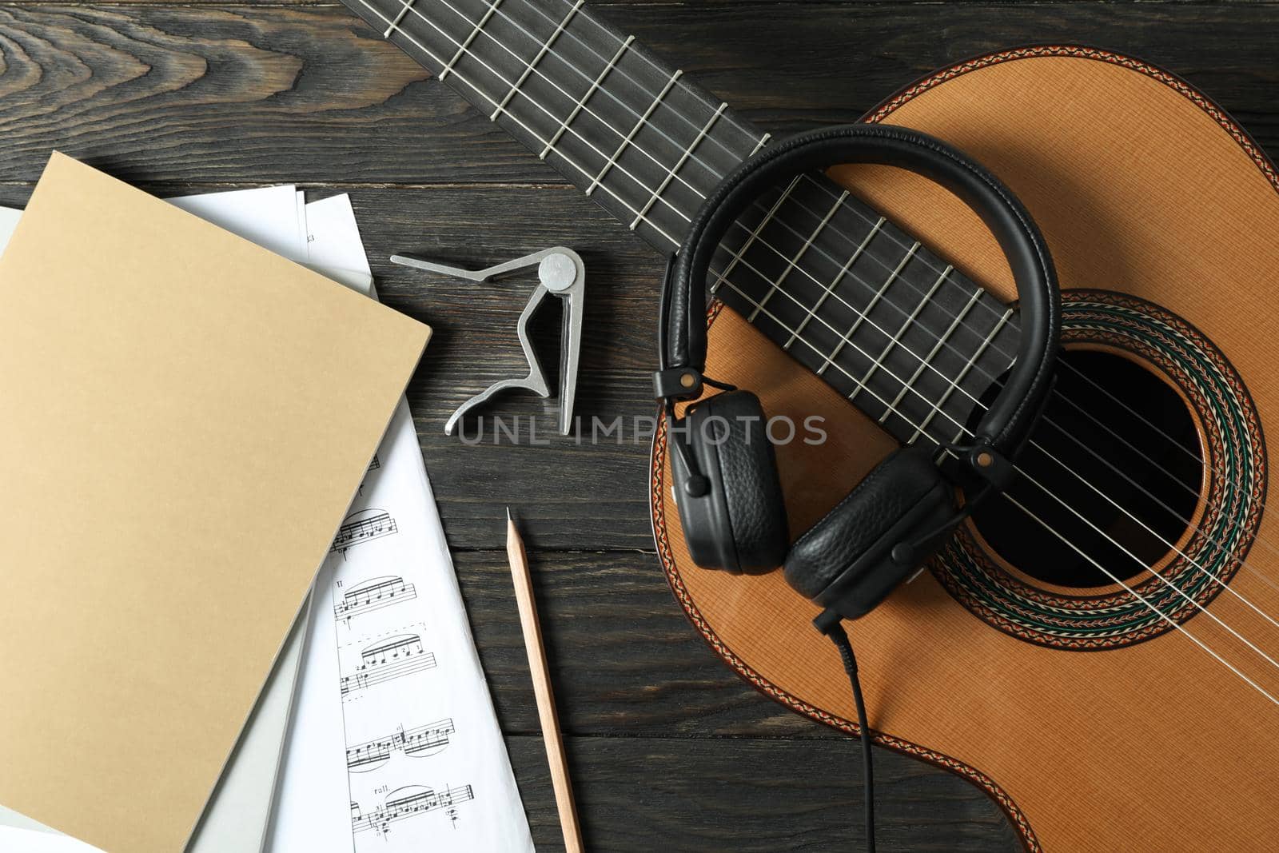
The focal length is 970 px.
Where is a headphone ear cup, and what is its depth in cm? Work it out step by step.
Position in the image: (733, 488)
Edge pixels: (722, 394), (742, 571)
Size in pixels = sqrt((742 - 722)^2 + (571 - 394)^2) = 178 px
Real size ≈ 6.0 cm
Depth = focal length * real size / size in pixels = 970 * 6.0 / 178 = 32.7 cm
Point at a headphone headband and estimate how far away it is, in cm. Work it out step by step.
Position in the image: (929, 166)
Edge pixels: (703, 209), (1059, 296)
Size in pixels = sqrt((1059 - 703)^2 + (296 - 209)^2) = 366 px
Real size ≈ 12.6 cm
Depth = focal length * real size / size in pixels = 970 * 12.6 / 366 = 33.4 cm
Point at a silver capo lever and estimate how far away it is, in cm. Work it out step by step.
Position in the image: (550, 281)
Edge pixels: (517, 258), (560, 432)
Size in pixels = sqrt((560 - 517)^2 + (432 - 258)^2) = 179 px
Real size ≈ 7.9 cm
Depth = focal length * real size / size in pixels = 970 * 7.9 / 179 = 42.8 cm
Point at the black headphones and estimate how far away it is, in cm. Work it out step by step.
Position in the image: (903, 477)
Edge pixels: (788, 581), (926, 136)
Size in pixels = sqrt((926 - 788)^2 + (581 - 136)^2) = 466 px
Real size ≈ 15.8 cm
Depth = focal length * real size / size in pixels = 970 * 15.8 / 466 = 32.9 cm
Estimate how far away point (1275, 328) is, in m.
0.367
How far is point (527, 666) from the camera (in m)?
0.440
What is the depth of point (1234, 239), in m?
0.367
